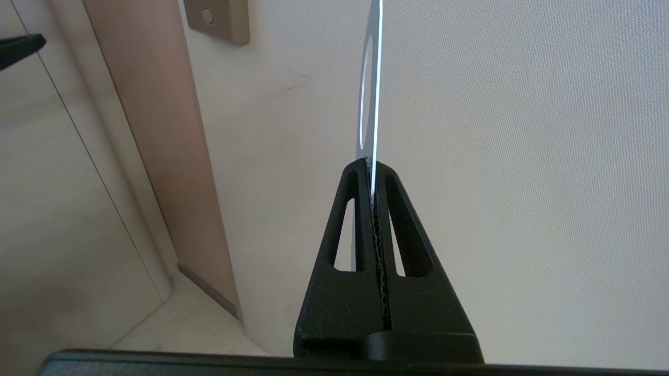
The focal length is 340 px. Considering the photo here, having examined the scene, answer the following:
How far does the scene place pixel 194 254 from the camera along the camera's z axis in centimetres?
87.9

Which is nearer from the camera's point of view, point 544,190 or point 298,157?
point 544,190

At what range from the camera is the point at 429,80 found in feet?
0.845

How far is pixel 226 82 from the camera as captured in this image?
400 mm

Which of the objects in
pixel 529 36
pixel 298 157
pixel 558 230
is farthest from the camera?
pixel 298 157

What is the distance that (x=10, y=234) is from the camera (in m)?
0.599

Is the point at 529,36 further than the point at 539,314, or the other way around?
the point at 539,314

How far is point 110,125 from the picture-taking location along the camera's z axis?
68.0 centimetres

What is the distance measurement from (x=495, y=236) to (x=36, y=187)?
757 mm

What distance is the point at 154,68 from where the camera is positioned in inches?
20.55

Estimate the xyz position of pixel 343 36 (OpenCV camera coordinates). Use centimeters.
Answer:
(0.6, -12.8, 28.0)

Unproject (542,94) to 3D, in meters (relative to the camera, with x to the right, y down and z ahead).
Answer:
(0.134, -0.062, 0.217)

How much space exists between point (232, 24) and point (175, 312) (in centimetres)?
86.4

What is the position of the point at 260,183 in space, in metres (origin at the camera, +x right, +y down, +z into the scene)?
(-0.108, -0.009, 0.474)

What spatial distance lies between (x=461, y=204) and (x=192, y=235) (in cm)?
69.5

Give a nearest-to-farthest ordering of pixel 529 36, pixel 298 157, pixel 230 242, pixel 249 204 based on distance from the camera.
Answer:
pixel 529 36
pixel 298 157
pixel 249 204
pixel 230 242

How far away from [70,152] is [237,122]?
0.432 meters

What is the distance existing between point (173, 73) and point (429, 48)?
1.332 ft

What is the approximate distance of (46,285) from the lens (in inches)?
26.62

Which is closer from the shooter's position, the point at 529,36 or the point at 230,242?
the point at 529,36

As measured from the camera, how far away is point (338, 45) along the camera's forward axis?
0.287 metres

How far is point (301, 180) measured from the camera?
41.7 cm

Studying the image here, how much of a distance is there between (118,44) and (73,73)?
0.113m
